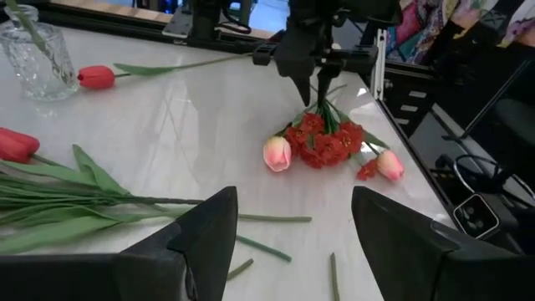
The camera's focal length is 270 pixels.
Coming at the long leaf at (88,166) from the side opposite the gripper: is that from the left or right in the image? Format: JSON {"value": "left"}
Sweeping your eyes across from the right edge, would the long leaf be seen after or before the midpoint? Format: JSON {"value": "after"}
